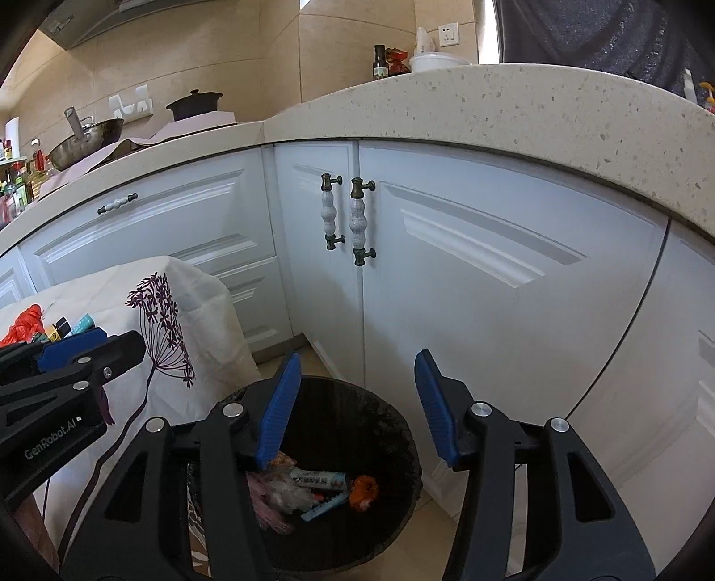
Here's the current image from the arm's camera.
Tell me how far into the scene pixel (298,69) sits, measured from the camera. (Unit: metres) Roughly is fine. Depth: 0.59 metres.
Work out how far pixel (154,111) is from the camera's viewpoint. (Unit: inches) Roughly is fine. The depth is 28 inches.
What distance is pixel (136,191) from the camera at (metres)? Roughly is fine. 0.46 metres from the camera.
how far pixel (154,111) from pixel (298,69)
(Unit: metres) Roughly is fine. Best guess: 0.68 metres.
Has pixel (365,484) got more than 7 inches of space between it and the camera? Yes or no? yes
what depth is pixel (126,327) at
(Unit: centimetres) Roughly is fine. The camera is 19 centimetres from pixel (126,327).
